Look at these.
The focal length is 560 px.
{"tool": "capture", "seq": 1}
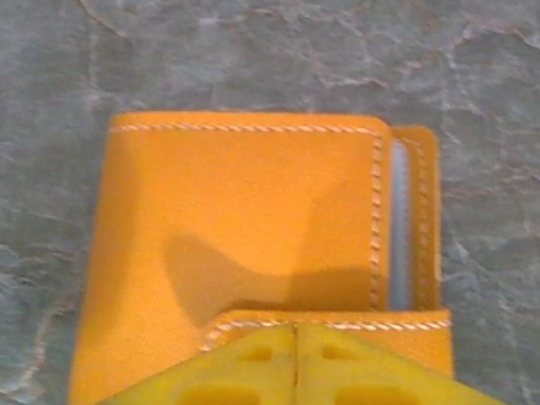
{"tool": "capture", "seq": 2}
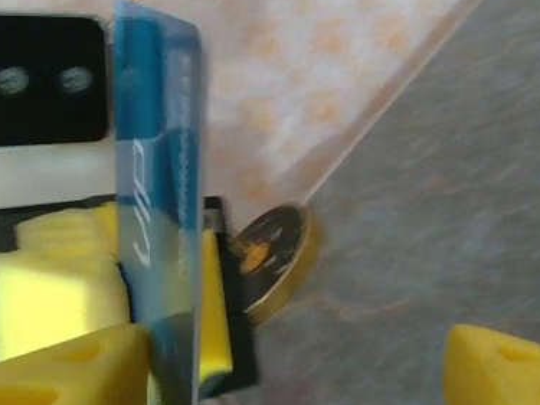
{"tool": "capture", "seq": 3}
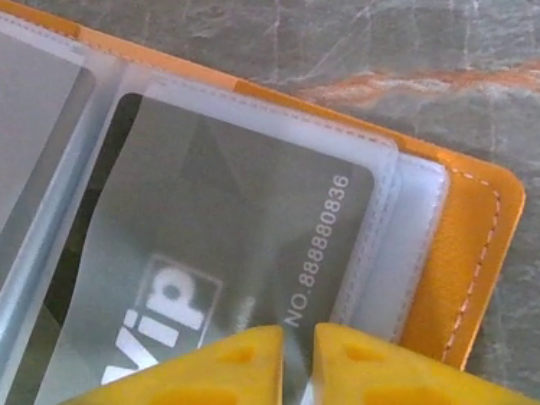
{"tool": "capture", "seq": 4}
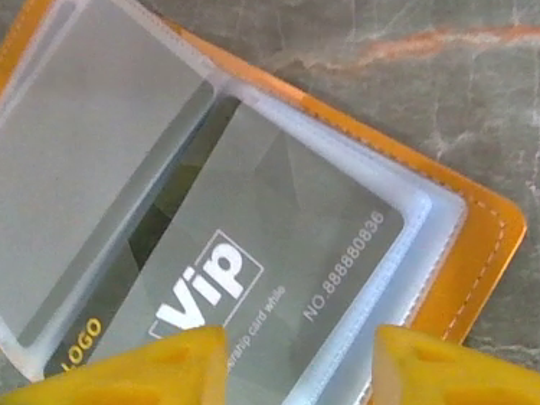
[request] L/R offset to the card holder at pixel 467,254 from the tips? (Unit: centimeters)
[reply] right by 3.4 centimeters
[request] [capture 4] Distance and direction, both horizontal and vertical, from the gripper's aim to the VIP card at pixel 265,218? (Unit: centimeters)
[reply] left by 0.8 centimeters, then up by 0.1 centimeters
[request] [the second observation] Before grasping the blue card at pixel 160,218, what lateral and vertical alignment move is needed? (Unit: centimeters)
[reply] left by 2.0 centimeters, then up by 2.7 centimeters
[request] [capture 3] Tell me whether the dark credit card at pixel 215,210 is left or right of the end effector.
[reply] left
